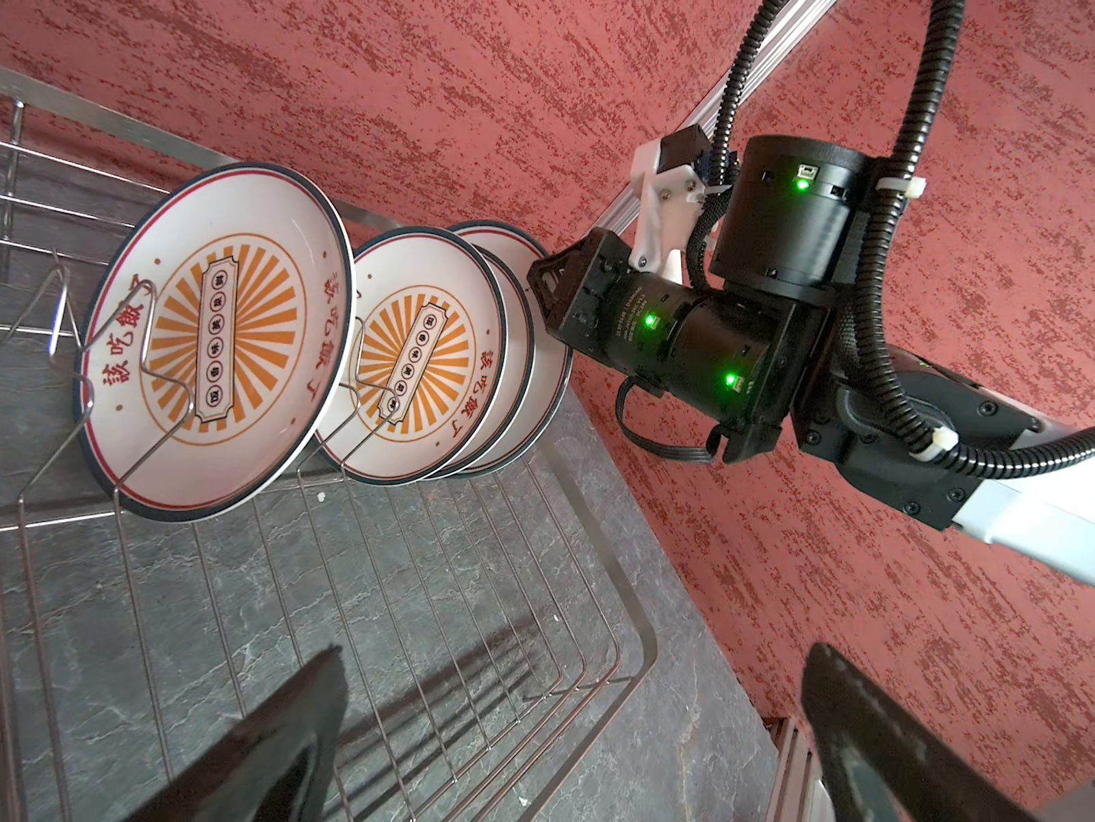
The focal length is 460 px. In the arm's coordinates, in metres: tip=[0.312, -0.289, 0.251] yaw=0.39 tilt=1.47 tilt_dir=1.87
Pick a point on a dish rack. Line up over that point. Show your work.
Dish rack: pixel (111, 631)
Spot straight below the gripper: below the picture
Offset right in the picture ≈ -0.084 m
Offset up in the picture ≈ 0.081 m
Picture right, in the arm's axes = (cos(yaw), sin(yaw)) = (cos(0.39), sin(0.39)) = (0.925, 0.380)
Picture up, in the arm's axes = (-sin(yaw), cos(yaw)) = (-0.380, 0.925)
Move = offset right · picture right + offset up · picture up = -0.084 · (0.925, 0.380) + 0.081 · (-0.380, 0.925) = (-0.108, 0.043) m
New position = tip + move = (0.312, -0.289) + (-0.108, 0.043) = (0.204, -0.246) m
Distance to move = √((-0.108)² + 0.043²) = 0.116 m
Lined up to begin with (within 0.02 m)? 0.116 ≥ 0.02, so no
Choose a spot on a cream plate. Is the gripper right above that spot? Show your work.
Cream plate: pixel (499, 238)
Spot straight below the gripper: below the picture
Offset right in the picture ≈ -0.034 m
Offset up in the picture ≈ 0.327 m
Picture right, in the arm's axes = (cos(yaw), sin(yaw)) = (cos(0.39), sin(0.39)) = (0.925, 0.380)
Picture up, in the arm's axes = (-sin(yaw), cos(yaw)) = (-0.380, 0.925)
Move = offset right · picture right + offset up · picture up = -0.034 · (0.925, 0.380) + 0.327 · (-0.380, 0.925) = (-0.156, 0.290) m
New position = tip + move = (0.312, -0.289) + (-0.156, 0.290) = (0.156, 0.001) m
Distance to move = √((-0.156)² + 0.290²) = 0.329 m
Lined up (within 0.02 m)? 0.329 ≥ 0.02, so no
